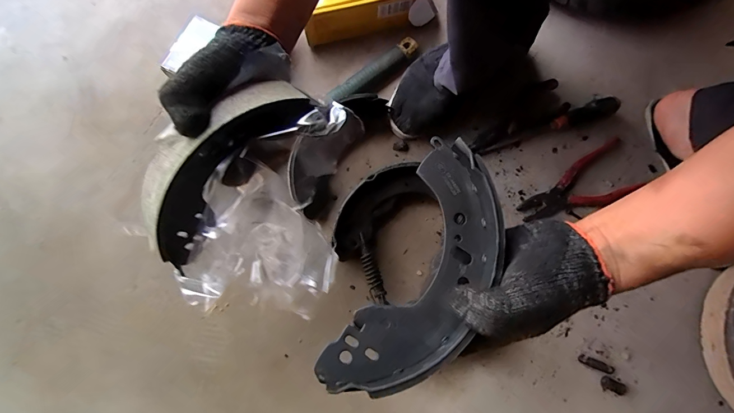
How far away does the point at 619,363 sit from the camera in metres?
0.485

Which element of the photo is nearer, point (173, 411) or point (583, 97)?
point (173, 411)

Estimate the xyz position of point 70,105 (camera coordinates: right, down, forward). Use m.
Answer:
(-0.456, -0.155, 0.535)

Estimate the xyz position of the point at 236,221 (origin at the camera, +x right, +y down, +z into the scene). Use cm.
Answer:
(-14.2, 1.7, 37.8)

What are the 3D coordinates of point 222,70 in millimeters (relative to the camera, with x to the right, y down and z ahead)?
(-117, -109, 280)

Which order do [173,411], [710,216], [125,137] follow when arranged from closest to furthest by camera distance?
[710,216] → [173,411] → [125,137]

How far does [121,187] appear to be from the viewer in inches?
20.50

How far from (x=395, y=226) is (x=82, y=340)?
46.9 cm

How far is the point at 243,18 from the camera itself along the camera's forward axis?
1.003ft

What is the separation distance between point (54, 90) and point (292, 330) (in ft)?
1.710

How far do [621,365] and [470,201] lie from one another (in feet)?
1.321

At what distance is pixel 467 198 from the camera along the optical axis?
288 millimetres

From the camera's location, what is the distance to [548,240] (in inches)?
10.27

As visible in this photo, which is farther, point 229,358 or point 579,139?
point 579,139

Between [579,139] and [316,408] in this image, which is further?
[579,139]

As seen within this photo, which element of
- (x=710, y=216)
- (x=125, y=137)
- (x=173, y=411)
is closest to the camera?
(x=710, y=216)

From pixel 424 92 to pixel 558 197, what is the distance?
25.4 centimetres

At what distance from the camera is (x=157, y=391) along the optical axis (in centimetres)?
47.3

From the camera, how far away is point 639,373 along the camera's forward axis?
481 millimetres

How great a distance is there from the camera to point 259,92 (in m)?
0.297

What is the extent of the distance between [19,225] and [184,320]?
288 mm

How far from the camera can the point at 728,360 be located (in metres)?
0.437

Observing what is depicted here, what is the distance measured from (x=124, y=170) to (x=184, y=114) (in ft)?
1.164
